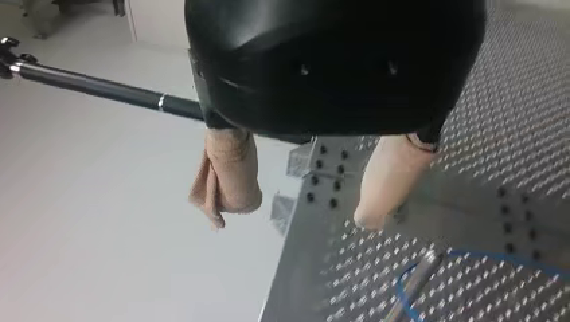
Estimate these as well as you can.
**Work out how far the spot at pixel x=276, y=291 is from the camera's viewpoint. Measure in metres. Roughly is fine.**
Approximately 0.4 m

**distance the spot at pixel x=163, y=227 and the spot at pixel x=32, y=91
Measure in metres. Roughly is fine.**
Approximately 0.9 m

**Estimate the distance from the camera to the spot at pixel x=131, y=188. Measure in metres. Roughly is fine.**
Approximately 1.3 m

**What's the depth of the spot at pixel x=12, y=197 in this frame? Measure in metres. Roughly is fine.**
Approximately 1.3 m

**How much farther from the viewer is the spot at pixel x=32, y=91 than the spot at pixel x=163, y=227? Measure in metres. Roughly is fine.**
Approximately 0.4 m

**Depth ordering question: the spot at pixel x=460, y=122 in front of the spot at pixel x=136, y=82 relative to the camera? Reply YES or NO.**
YES

